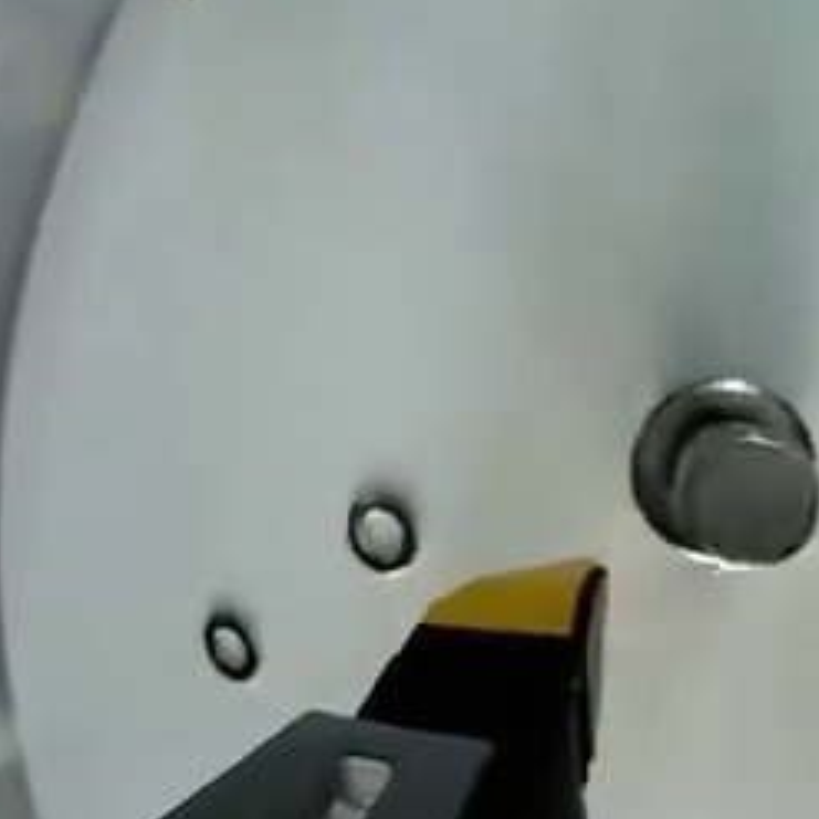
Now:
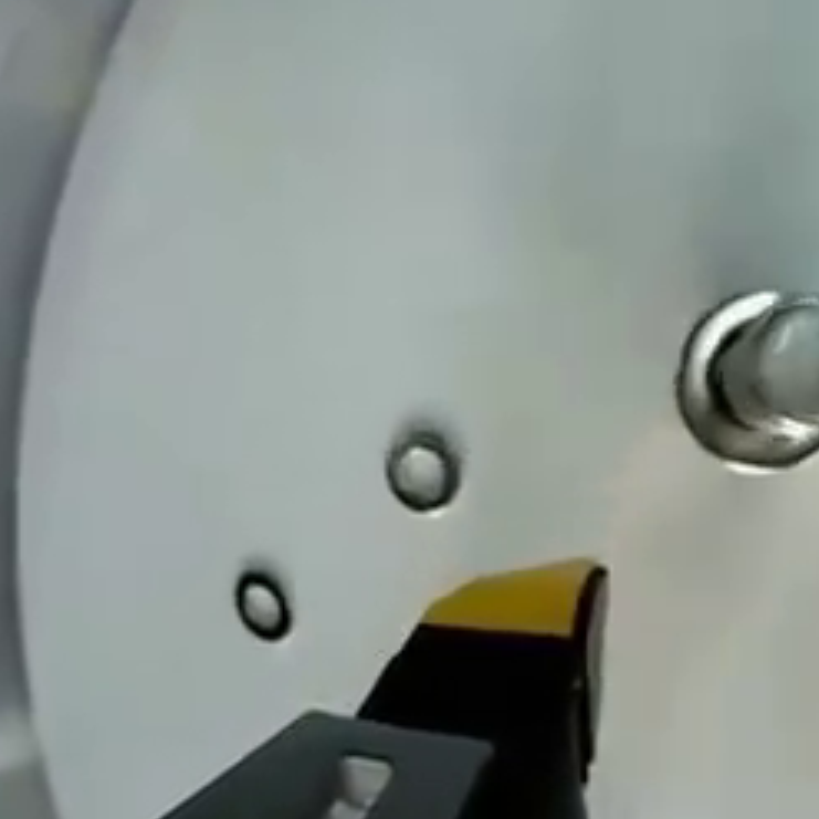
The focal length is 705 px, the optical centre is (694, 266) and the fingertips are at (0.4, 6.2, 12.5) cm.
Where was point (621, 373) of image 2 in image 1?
[585, 436]
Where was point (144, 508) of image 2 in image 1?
[119, 542]
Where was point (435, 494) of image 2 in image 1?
[395, 555]
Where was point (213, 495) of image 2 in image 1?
[184, 536]
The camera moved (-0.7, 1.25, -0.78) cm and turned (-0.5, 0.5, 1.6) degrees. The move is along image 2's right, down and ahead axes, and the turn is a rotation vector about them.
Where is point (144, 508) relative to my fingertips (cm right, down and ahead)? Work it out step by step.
Same point in image 1: (119, 542)
Lens distortion: too large to triangulate
Depth ≈ 14.3 cm
Right of the camera ≈ -15.3 cm
Down from the camera ≈ 6.7 cm
Offset = (right, down, depth) - fingertips = (-15.3, 6.7, 14.3) - (0.4, 6.2, 12.5) = (-15.7, 0.5, 1.8) cm
Between the fingers? no
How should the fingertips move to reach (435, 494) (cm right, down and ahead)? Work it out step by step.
Same point in image 1: (395, 555)
Lens distortion: too large to triangulate
Depth ≈ 14.6 cm
Right of the camera ≈ -5.9 cm
Down from the camera ≈ 5.2 cm
Offset = (right, down, depth) - fingertips = (-5.9, 5.2, 14.6) - (0.4, 6.2, 12.5) = (-6.3, -1.0, 2.1) cm
Between the fingers? no
